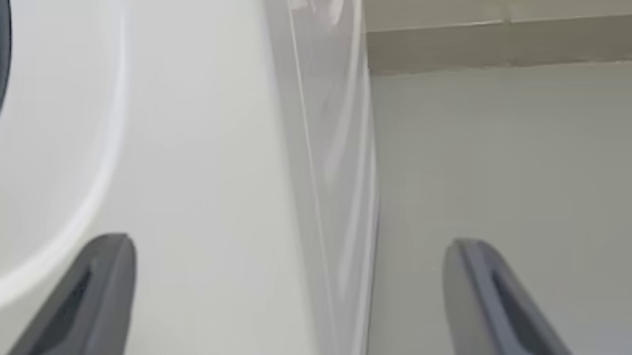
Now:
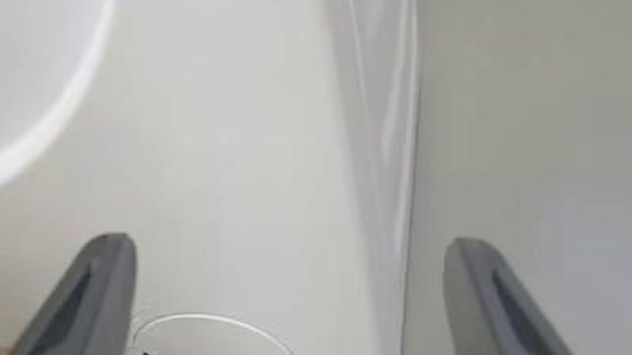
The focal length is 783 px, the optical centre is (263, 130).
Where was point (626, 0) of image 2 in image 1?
[564, 147]
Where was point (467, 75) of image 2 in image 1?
[420, 212]
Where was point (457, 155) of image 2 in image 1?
[410, 287]
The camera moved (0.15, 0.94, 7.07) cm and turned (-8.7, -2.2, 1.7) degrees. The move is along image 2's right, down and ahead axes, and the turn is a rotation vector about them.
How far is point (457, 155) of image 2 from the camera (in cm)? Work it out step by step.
Same point in image 1: (410, 287)
Lens distortion: small
Without the rotation = (410, 287) rotated by (8.7, 2.2, -1.7) degrees = (441, 162)
Parallax in x = 441 − 457 = -16 px
Pixels from centre = 441 − 263 = 178 px
Depth = (focal length × move right − pixels from centre × move ahead) ÷ parallax = (783 × 0.15 − 178 × 7.07) ÷ (-16) = (117.45 − 1258.46) ÷ (-16) = -1141.01 ÷ (-16) = 71.3 cm
